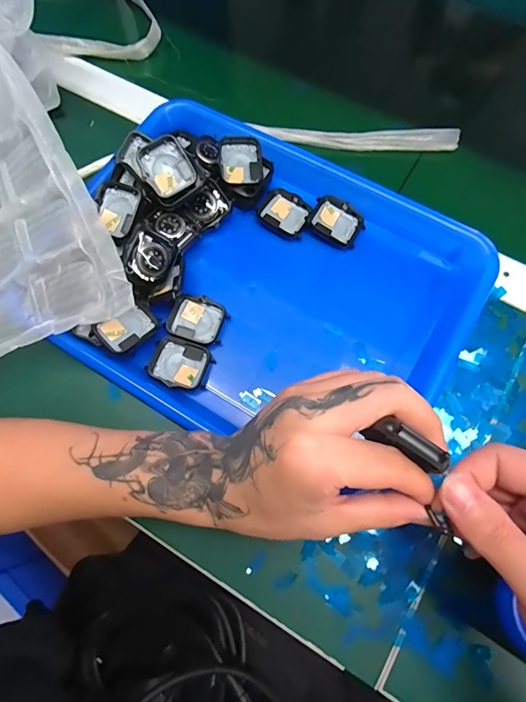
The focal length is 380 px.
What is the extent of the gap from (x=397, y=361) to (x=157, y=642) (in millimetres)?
313

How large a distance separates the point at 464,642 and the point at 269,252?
318 millimetres

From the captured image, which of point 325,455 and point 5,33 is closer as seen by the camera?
point 325,455

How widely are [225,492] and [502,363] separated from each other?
0.246m

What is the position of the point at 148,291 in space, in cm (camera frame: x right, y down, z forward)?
(-9.1, -4.8, 30.3)

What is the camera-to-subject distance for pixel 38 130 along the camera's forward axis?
0.869ft

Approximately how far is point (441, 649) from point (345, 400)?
0.208m

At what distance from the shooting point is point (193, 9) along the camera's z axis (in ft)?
5.646

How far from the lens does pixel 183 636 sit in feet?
1.054

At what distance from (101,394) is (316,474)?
21.3 centimetres

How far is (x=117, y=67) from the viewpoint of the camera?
0.409 metres

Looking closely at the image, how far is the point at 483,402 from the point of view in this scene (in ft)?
0.979

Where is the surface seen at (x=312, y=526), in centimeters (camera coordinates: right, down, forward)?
(2.5, 8.8, 19.2)

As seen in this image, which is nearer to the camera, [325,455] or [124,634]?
[325,455]

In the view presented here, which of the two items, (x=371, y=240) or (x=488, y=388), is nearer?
(x=488, y=388)

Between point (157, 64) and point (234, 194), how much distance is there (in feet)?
0.727

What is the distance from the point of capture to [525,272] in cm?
32.7

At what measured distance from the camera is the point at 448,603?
26.3 cm

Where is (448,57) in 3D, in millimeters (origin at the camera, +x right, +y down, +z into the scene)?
(326, -515, 671)

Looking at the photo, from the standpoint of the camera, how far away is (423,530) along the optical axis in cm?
27.4

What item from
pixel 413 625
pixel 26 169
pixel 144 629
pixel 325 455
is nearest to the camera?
pixel 325 455

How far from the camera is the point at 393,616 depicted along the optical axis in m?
0.261

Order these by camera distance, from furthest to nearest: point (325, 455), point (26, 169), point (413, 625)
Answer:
point (26, 169) → point (413, 625) → point (325, 455)
